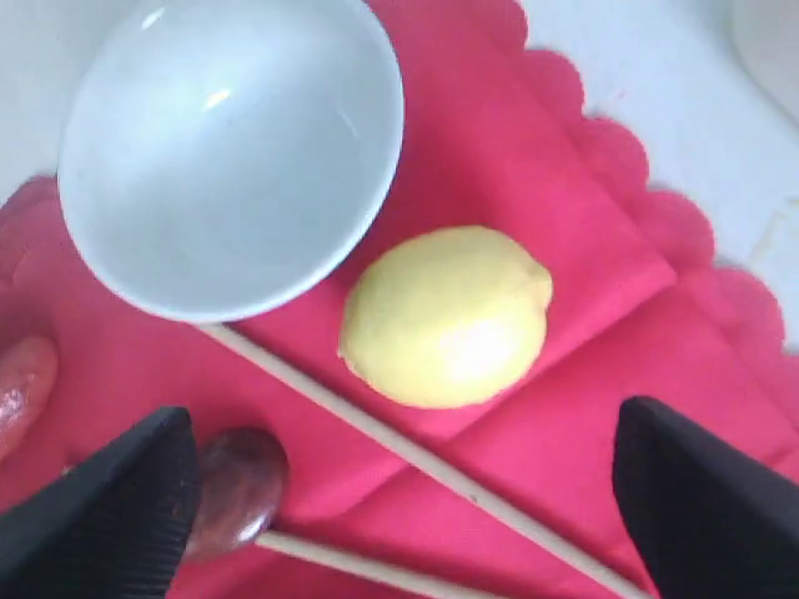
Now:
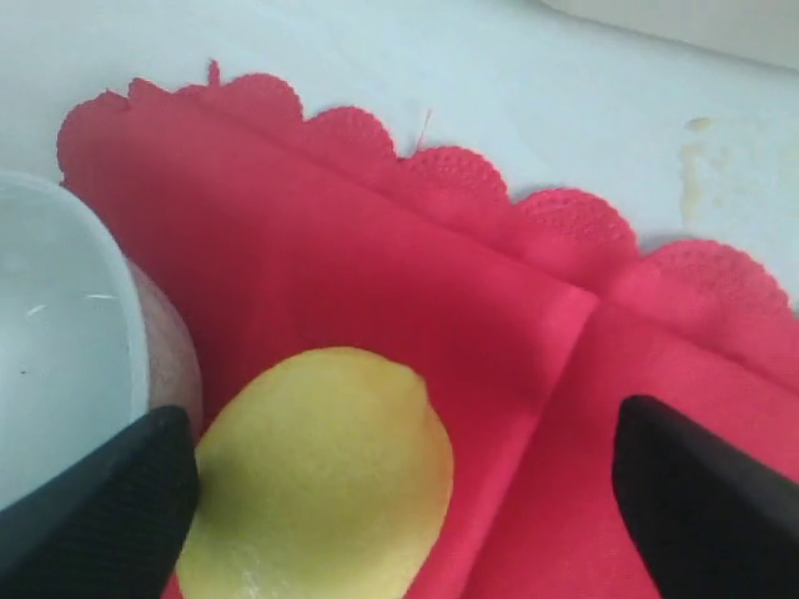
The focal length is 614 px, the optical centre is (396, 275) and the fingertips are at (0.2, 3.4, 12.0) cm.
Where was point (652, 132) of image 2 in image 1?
[761, 192]
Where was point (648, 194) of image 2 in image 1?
[737, 230]
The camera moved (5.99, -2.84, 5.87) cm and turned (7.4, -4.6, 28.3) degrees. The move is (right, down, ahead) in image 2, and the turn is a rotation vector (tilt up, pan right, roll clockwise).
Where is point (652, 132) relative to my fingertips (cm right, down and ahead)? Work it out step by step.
Match in image 1: (761, 192)
Lens distortion: small
Without the rotation = (761, 192) rotated by (-7.4, 4.6, -28.3) degrees = (751, 89)
Disparity in x = 751 - 652 = 99 px
Pixels from centre = 751 - 396 = 355 px
Depth = (focal length × move right - pixels from centre × move ahead) / disparity = (614 × 5.99 - 355 × 5.87) / 99 = (3677.86 - 2083.85) / 99 = 1594.01 / 99 = 16.1 cm
Right of the camera = (x - centre x) × depth / focal length = (652 - 396) × 16.1 / 614 = 6.7 cm
Down from the camera = (y - centre y) × depth / focal length = (132 - 275) × 16.1 / 614 = -3.7 cm
Offset = (right, down, depth) - fingertips = (6.7, -3.7, 16.1) - (0.2, 3.4, 12.0) = (6.5, -7.1, 4.1) cm
If I closed now, would that point be between the fingertips? no
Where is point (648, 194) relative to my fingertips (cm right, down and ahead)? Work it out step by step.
Match in image 1: (737, 230)
Lens distortion: small
Without the rotation = (737, 230) rotated by (-7.4, 4.6, -28.3) degrees = (750, 133)
Disparity in x = 750 - 648 = 102 px
Pixels from centre = 750 - 396 = 354 px
Depth = (focal length × move right - pixels from centre × move ahead) / disparity = (614 × 5.99 - 354 × 5.87) / 102 = (3677.86 - 2077.98) / 102 = 1599.88 / 102 = 15.7 cm
Right of the camera = (x - centre x) × depth / focal length = (648 - 396) × 15.7 / 614 = 6.4 cm
Down from the camera = (y - centre y) × depth / focal length = (194 - 275) × 15.7 / 614 = -2.1 cm
Offset = (right, down, depth) - fingertips = (6.4, -2.1, 15.7) - (0.2, 3.4, 12.0) = (6.2, -5.5, 3.7) cm
If I closed now, would that point be between the fingertips? no
